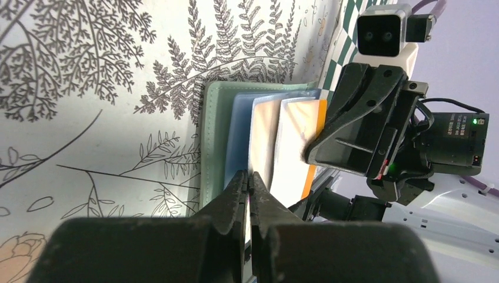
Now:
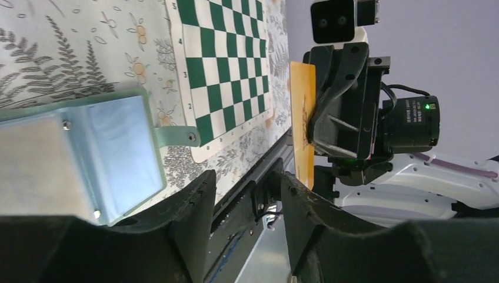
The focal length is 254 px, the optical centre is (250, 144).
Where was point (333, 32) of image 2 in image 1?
moved
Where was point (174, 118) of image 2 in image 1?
hidden
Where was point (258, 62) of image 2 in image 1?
hidden
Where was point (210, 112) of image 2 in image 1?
hidden
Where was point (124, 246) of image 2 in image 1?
on the gripper
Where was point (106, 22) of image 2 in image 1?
[313, 7]
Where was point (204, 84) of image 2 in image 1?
[328, 88]
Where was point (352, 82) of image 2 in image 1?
moved
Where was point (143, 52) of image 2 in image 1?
[317, 43]
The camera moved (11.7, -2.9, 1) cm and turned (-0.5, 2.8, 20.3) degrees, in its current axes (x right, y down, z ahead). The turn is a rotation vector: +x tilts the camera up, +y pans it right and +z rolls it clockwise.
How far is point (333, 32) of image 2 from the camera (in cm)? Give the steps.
Match in image 1: it moved, so can't triangulate
Depth: about 24.9 cm
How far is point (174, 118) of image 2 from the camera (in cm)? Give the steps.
Match in image 1: hidden, so can't triangulate
Depth: about 28.5 cm
